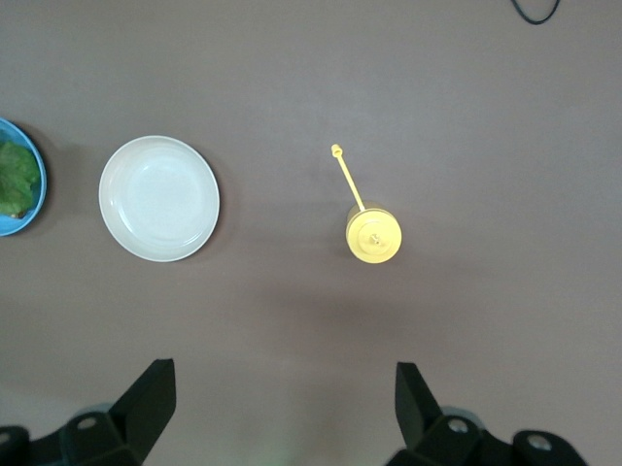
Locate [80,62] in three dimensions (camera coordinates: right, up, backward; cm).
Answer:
(-37.1, 27.4, -59.3)

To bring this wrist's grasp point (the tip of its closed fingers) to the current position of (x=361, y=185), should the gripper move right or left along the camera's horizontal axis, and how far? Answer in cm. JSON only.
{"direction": "right", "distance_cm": 8.4}

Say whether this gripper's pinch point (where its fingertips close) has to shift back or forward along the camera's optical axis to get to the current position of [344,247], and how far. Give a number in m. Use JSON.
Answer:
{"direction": "forward", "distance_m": 0.436}

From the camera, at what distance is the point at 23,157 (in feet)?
1.97

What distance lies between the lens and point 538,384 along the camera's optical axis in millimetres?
608

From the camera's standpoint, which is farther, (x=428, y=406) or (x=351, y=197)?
(x=351, y=197)

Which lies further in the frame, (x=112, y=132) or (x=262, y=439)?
(x=262, y=439)

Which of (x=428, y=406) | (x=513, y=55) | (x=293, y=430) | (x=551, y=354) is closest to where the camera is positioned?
(x=428, y=406)

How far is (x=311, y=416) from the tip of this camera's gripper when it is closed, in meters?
0.55

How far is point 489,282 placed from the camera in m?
0.59

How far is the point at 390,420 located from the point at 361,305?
0.21m

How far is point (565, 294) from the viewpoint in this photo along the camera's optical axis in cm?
58.2

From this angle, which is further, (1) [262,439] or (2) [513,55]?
(1) [262,439]

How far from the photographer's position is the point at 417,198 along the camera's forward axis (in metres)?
0.58

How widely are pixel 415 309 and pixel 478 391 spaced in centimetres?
17.8

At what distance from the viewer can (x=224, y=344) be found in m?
0.64

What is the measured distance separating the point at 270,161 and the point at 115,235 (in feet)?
0.92

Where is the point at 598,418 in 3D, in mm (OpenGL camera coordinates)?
(464, -301, -608)

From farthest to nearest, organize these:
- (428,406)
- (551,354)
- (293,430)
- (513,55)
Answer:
(293,430)
(551,354)
(513,55)
(428,406)

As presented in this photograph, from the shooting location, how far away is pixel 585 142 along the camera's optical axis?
1.793ft

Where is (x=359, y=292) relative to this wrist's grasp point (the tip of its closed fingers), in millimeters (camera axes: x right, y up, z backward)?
(85, -34, -446)

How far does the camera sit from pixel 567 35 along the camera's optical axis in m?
0.53

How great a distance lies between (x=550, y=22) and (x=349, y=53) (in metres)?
0.28

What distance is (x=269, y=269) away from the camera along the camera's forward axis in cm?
61.6

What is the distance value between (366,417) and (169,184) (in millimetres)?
512

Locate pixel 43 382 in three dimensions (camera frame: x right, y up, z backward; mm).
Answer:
(-499, -272, -688)

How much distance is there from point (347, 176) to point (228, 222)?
0.26 meters
